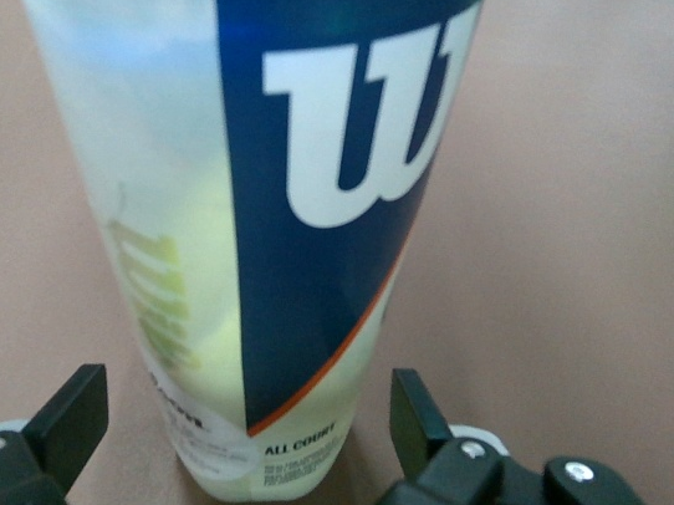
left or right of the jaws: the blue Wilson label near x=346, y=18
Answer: right
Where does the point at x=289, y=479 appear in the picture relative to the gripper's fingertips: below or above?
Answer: below
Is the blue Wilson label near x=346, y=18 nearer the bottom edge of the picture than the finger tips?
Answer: no
